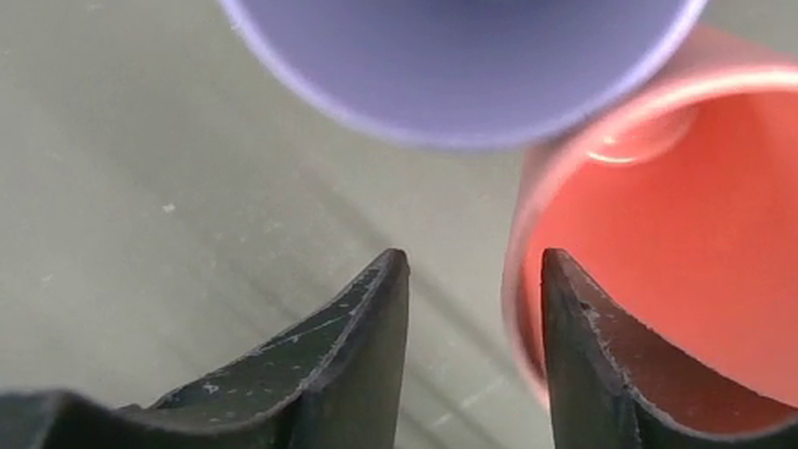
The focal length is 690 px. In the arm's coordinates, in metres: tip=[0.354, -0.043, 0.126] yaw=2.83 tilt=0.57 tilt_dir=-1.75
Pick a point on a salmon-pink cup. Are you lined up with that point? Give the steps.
Salmon-pink cup: pixel (763, 206)
Where the gripper would land: (503, 134)
Error right in the picture ≈ 0.077 m
Error up in the picture ≈ -0.003 m
Picture right, in the arm's axes = (cos(yaw), sin(yaw)) = (cos(2.83), sin(2.83)) = (-0.952, 0.307)
Picture up, in the arm's axes = (-sin(yaw), cos(yaw)) = (-0.307, -0.952)
Move = error right × picture right + error up × picture up = 0.077 × (-0.952, 0.307) + (-0.003) × (-0.307, -0.952) = (-0.072, 0.026) m
New position = tip + move = (0.354, -0.043) + (-0.072, 0.026) = (0.282, -0.017) m
Length of the move = √((-0.072)² + 0.026²) = 0.077 m
Lined up (within 0.02 m)? 0.077 ≥ 0.02, so no
